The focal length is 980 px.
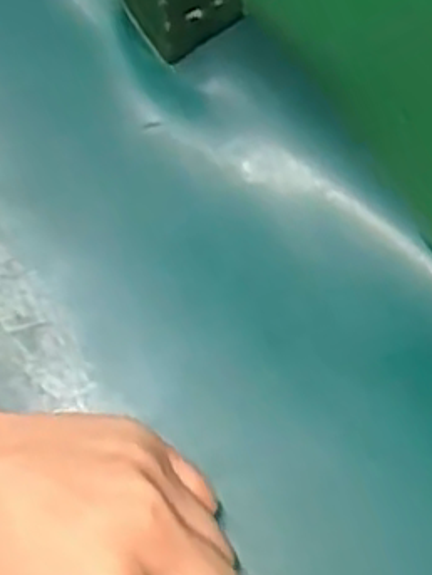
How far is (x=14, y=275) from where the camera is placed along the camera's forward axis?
0.407 metres

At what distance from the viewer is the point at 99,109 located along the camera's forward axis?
1.426 feet

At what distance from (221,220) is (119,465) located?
13.3 cm

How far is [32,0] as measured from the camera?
0.475 m

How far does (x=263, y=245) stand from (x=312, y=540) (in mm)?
115

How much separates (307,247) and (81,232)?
0.319 ft

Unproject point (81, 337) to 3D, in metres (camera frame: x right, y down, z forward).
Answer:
(-0.054, 0.020, 0.394)

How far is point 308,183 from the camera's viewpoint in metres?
0.400

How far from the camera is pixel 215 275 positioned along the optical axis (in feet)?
1.294

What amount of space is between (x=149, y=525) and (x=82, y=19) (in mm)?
259

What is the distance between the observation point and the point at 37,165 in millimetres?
430

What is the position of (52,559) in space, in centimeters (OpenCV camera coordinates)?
(-4.7, 7.8, 28.7)

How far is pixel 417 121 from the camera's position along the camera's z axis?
0.580 metres

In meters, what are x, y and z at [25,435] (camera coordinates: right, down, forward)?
(-0.061, 0.047, 0.319)

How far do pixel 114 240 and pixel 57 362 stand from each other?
0.186ft

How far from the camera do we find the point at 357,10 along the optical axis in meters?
0.503

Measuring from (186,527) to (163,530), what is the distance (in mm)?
13

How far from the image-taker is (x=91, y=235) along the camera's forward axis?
0.413 m
